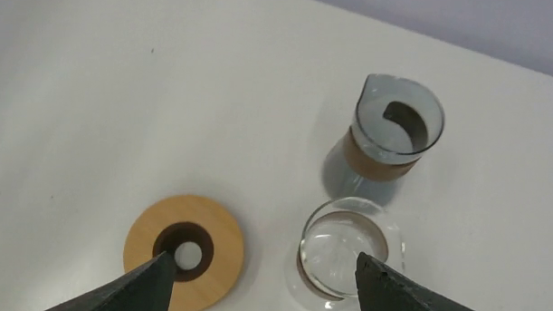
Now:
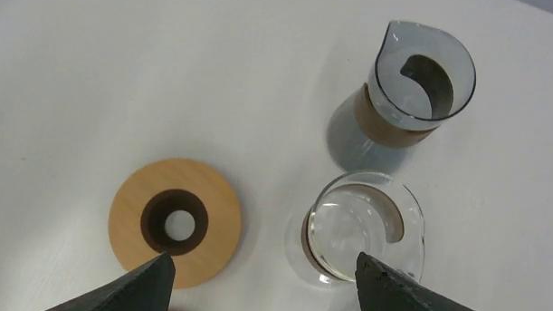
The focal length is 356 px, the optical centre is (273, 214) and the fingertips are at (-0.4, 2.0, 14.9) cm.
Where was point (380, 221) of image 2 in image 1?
[370, 250]
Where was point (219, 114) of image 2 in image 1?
[225, 156]
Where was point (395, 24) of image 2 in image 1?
[374, 77]
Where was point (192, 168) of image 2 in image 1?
[200, 203]
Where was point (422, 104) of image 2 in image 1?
[404, 142]
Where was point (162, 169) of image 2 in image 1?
[173, 204]
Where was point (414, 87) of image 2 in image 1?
[396, 128]
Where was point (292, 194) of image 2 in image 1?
[291, 227]
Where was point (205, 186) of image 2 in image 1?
[211, 219]
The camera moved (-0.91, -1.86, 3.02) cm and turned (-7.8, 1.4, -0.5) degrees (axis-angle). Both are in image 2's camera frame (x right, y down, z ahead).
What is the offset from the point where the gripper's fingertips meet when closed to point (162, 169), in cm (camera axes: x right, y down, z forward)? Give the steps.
Match in image 1: (173, 204)
Lens distortion: small
With the camera's turn undone = (173, 204) rotated by (7.8, -1.4, 0.5) degrees = (162, 154)
Parallax in y = 154 − 169 = -15 px
Pixels from centre = 154 − 214 = -60 px
Depth = (focal length × move down − pixels from centre × move ahead) ÷ parallax = (356 × (-1.86) − (-60) × 3.02) ÷ (-15) = (-662.16 − (-181.2)) ÷ (-15) = -480.96 ÷ (-15) = 32.1 cm
Right of the camera = (x − centre x) × depth ÷ focal length = (162 − 273) × 32.1 ÷ 356 = -10.0 cm
Down from the camera = (y − centre y) × depth ÷ focal length = (169 − 214) × 32.1 ÷ 356 = -4.1 cm
From the fingertips = (right, down, depth) − fingertips = (-10.0, -4.1, 32.1) − (-0.4, 2.0, 14.9) = (-9.6, -6.1, 17.2) cm
If I closed now, would that point be between the fingertips? no
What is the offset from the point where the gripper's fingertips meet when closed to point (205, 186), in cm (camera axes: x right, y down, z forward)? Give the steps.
Match in image 1: (211, 219)
Lens distortion: small
With the camera's turn undone = (211, 219) rotated by (7.8, -1.4, 0.5) degrees = (202, 170)
Parallax in y = 170 − 186 = -16 px
Pixels from centre = 170 − 214 = -44 px
Depth = (focal length × move down − pixels from centre × move ahead) ÷ parallax = (356 × (-1.86) − (-44) × 3.02) ÷ (-16) = (-662.16 − (-132.88)) ÷ (-16) = -529.28 ÷ (-16) = 33.1 cm
Right of the camera = (x − centre x) × depth ÷ focal length = (205 − 273) × 33.1 ÷ 356 = -6.3 cm
Down from the camera = (y − centre y) × depth ÷ focal length = (186 − 214) × 33.1 ÷ 356 = -2.6 cm
From the fingertips = (right, down, depth) − fingertips = (-6.3, -2.6, 33.1) − (-0.4, 2.0, 14.9) = (-5.9, -4.6, 18.2) cm
If I closed now, would that point be between the fingertips? no
